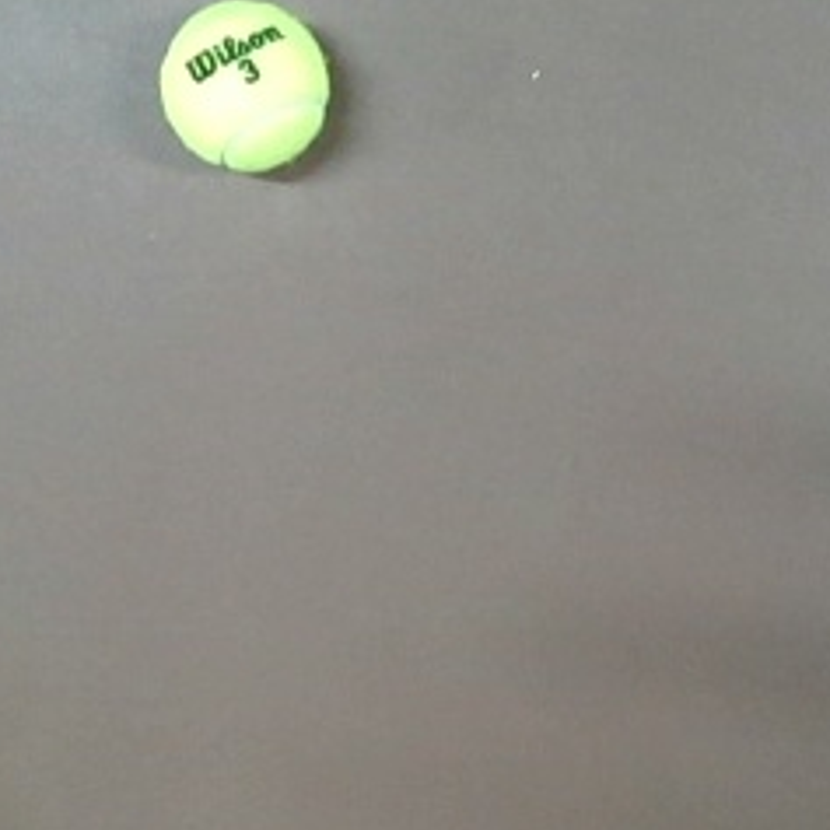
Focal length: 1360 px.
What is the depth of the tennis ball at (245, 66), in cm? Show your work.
Actual size ~ 6.6 cm
Edge pixels: (245, 1), (245, 169)
Apparent size = 169 - 1 = 168 px
Distance = focal length * actual size / apparent size = 1360 * 6.6 / 168 = 53.4 cm
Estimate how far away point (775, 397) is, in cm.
61.9
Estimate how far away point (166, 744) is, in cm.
66.6
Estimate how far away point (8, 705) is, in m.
0.665
